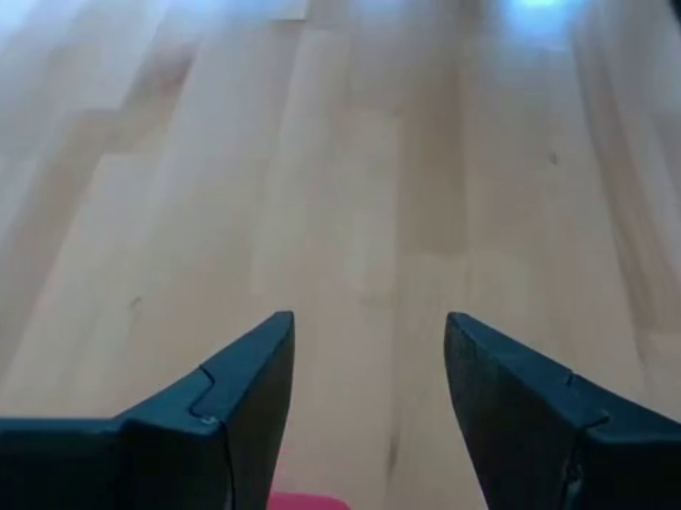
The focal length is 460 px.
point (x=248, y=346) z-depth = 8.7 centimetres
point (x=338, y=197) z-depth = 32.9 centimetres
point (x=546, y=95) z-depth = 37.2 centimetres
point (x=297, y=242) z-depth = 31.2 centimetres
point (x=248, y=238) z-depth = 31.4 centimetres
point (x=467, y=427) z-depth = 9.1 centimetres
